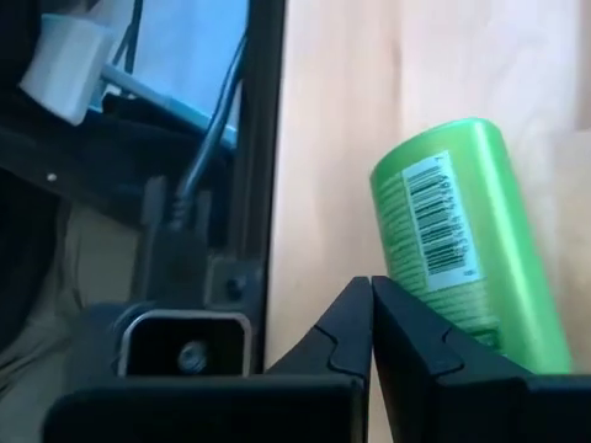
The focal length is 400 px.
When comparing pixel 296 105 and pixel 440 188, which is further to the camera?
pixel 296 105

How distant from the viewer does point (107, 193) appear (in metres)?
0.46

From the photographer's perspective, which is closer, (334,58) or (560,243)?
(560,243)

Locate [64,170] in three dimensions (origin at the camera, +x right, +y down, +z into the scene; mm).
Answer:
(-250, -56, 461)

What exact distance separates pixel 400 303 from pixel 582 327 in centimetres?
5.0

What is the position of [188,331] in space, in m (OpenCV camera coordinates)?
(-0.031, 0.032, 0.121)

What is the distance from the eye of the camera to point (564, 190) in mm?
98

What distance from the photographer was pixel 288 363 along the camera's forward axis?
0.06 meters

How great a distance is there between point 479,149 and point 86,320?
112 mm

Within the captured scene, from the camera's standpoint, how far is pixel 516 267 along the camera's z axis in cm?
8.1

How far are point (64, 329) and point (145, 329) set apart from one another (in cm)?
43.9

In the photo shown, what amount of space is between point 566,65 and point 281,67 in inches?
4.15

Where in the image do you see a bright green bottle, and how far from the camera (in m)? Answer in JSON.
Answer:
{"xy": [464, 246], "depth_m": 0.086}

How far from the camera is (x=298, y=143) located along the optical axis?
0.501 ft

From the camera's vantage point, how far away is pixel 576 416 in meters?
0.03

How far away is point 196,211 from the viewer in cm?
14.4

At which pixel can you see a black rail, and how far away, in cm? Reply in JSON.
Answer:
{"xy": [262, 147], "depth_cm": 16.1}

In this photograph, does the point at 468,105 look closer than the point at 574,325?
No

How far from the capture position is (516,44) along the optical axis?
4.43 inches
